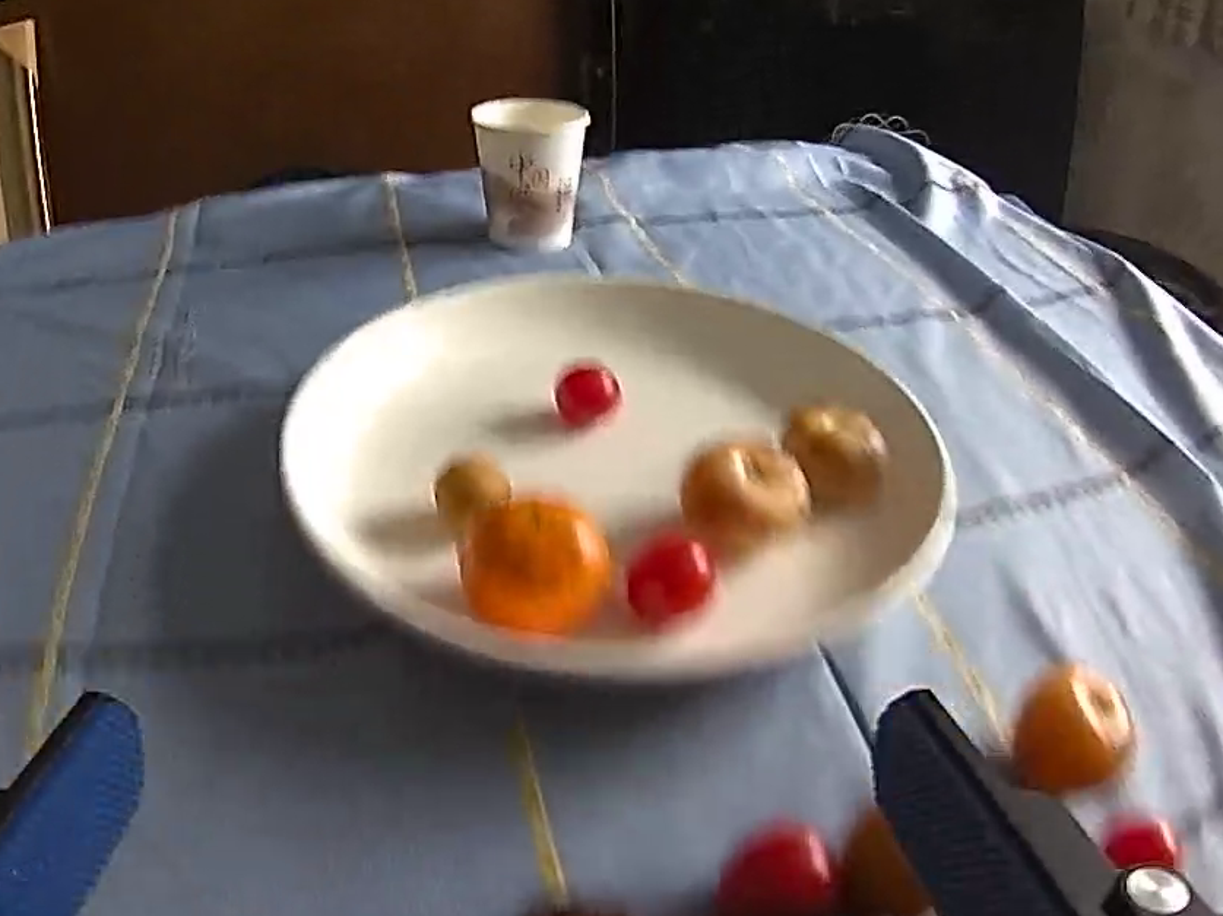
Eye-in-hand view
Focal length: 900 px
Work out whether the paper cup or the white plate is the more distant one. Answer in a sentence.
I think the paper cup.
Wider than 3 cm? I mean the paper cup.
yes
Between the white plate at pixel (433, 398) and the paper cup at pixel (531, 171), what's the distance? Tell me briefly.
approx 19.8 cm
